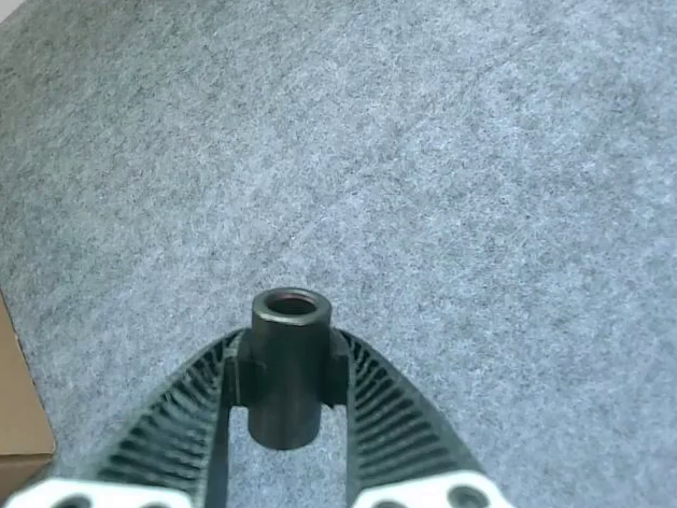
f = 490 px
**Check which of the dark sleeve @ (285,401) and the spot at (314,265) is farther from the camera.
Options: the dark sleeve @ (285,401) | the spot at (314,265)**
the spot at (314,265)

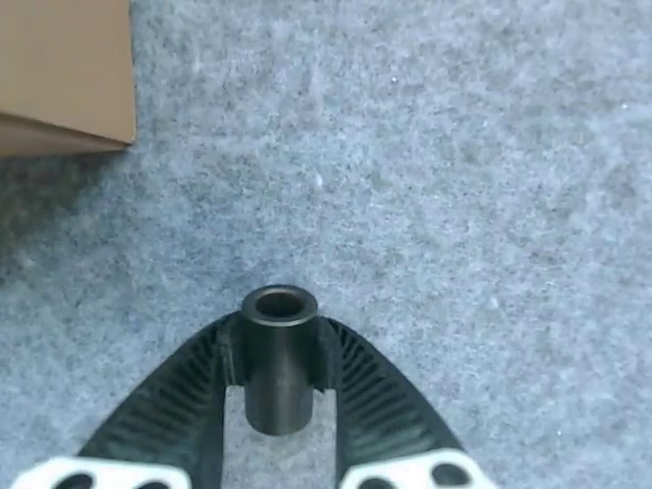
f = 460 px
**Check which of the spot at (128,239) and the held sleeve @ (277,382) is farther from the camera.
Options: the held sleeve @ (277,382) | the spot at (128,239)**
the spot at (128,239)

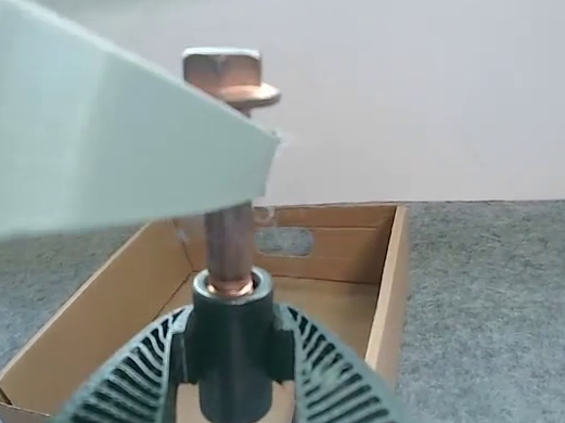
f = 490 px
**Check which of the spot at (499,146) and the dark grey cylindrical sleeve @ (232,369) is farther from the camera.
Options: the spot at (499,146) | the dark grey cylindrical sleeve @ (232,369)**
the spot at (499,146)

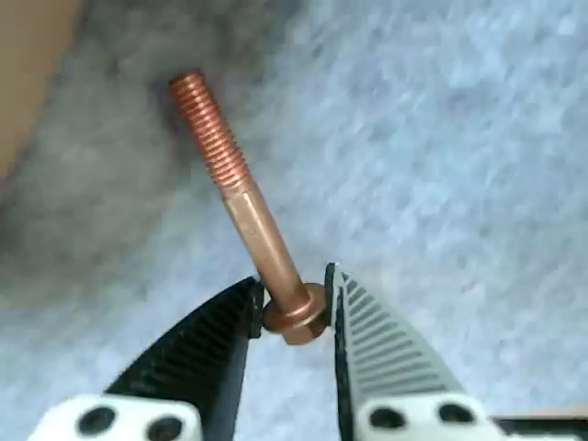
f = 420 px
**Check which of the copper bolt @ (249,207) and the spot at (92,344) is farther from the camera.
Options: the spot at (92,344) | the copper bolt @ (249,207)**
the spot at (92,344)

